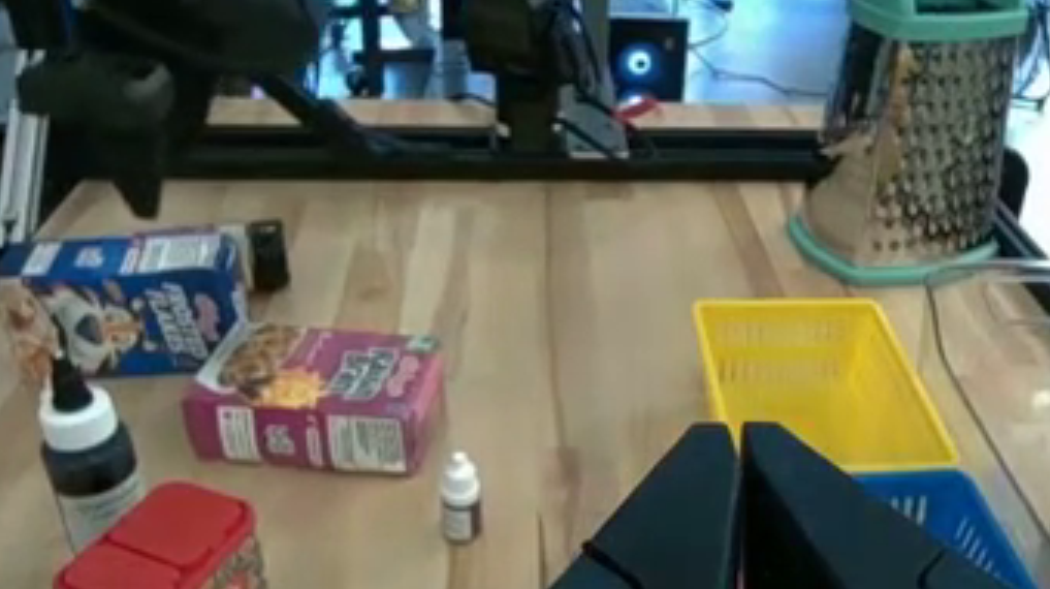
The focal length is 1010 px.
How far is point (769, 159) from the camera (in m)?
0.875
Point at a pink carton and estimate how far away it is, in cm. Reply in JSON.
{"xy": [311, 398], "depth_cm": 51.6}
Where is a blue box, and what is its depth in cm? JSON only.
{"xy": [140, 296], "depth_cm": 55.9}
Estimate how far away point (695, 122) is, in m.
0.943
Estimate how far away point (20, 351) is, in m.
0.564
